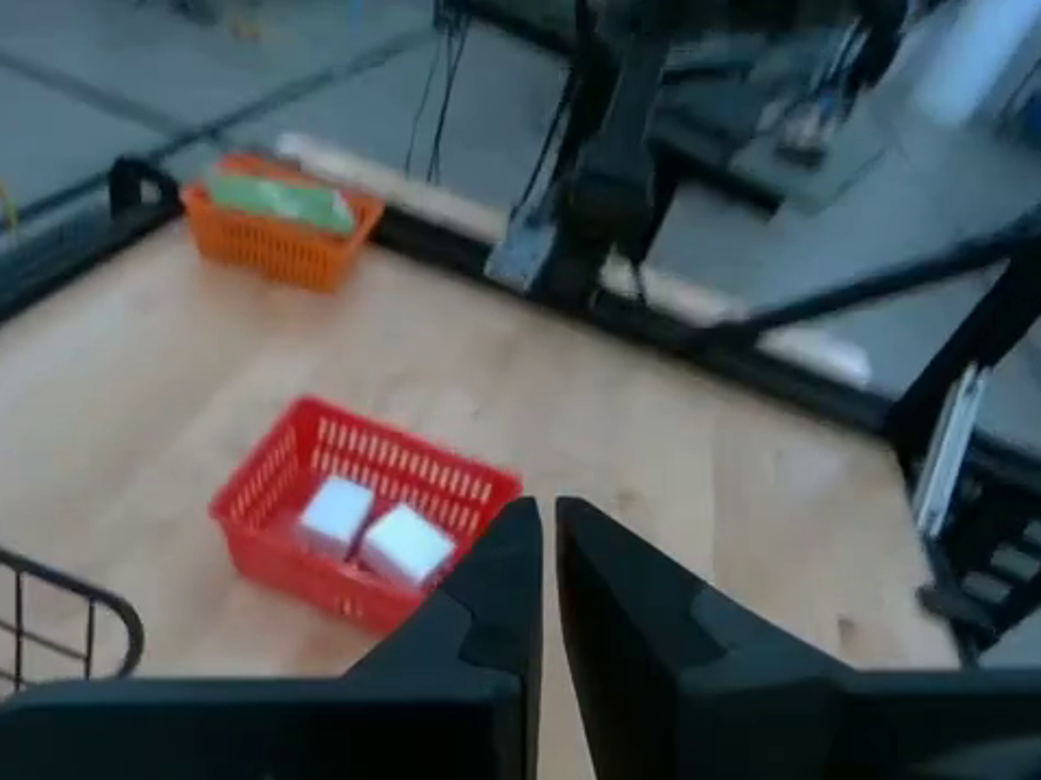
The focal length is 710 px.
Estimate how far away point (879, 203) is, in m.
3.904
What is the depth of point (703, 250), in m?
2.841
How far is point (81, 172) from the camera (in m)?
2.297
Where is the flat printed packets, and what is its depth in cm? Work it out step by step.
Pixel: (287, 203)
Edge pixels: (203, 185), (350, 214)
Apparent size = √((350 - 203)² + (214 - 185)²) = 150 px
Physical size ≈ 12.6 cm
Depth = focal length × physical size / apparent size = 710 × 12.6 / 150 = 59.6 cm
